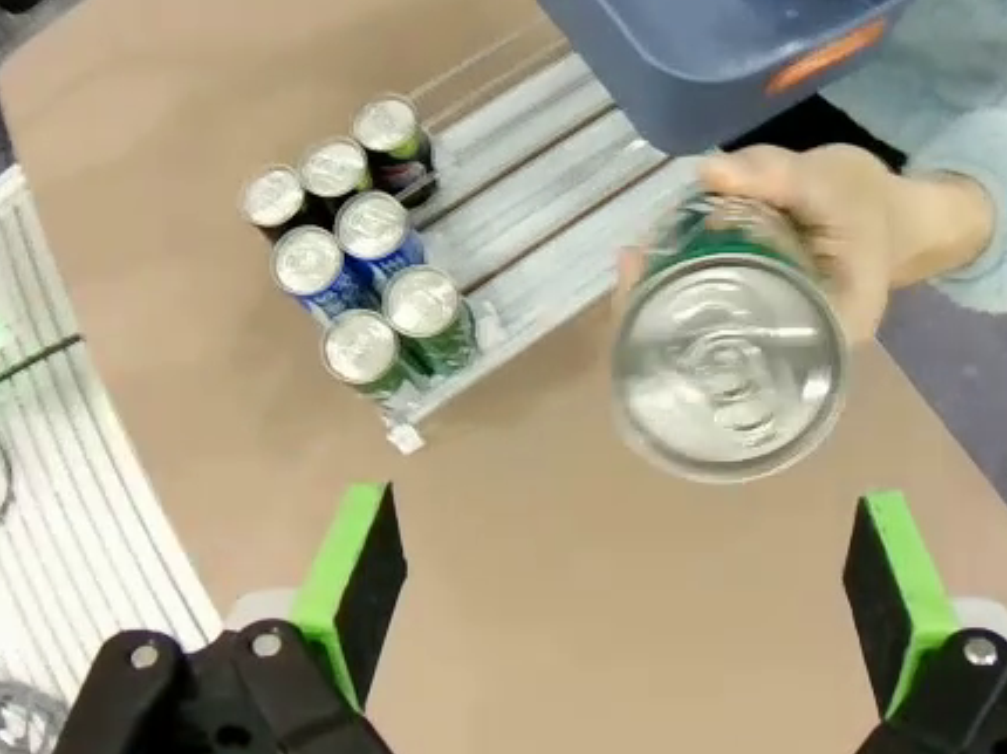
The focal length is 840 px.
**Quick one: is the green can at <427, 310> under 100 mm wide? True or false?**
true

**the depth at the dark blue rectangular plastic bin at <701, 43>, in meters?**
I'd estimate 0.499 m.

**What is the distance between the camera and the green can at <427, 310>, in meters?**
About 0.566 m.

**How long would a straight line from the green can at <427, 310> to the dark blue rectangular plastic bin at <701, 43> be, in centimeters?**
Roughly 25.4 cm.

